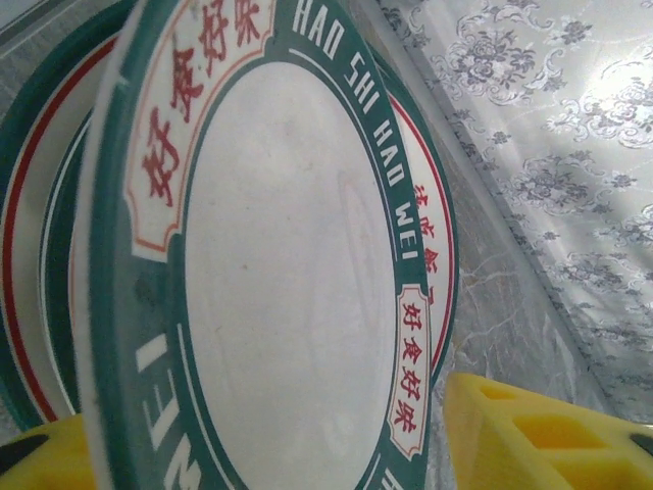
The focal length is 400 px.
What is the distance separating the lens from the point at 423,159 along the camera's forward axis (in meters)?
0.201

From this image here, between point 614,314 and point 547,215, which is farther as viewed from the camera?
point 614,314

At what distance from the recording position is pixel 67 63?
10.5cm

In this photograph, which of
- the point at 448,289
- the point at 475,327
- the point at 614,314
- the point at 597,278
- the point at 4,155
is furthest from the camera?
the point at 614,314

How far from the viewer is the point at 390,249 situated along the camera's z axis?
18.9cm

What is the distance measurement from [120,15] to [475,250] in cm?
26.0

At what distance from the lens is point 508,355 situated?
0.330m

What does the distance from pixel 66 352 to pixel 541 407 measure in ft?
0.362

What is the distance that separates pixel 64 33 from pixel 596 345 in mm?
555

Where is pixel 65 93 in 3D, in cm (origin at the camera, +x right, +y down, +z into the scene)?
(-7.0, -4.0, 10.4)

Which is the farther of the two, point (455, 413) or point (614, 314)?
point (614, 314)

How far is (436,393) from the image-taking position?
263 mm

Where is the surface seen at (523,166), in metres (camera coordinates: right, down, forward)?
(0.148, -0.061, 0.306)

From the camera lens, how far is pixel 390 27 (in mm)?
258

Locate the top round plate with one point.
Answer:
(296, 265)

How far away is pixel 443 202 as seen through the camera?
21.0 cm

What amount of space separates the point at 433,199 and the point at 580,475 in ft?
0.527

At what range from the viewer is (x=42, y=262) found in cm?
9.9
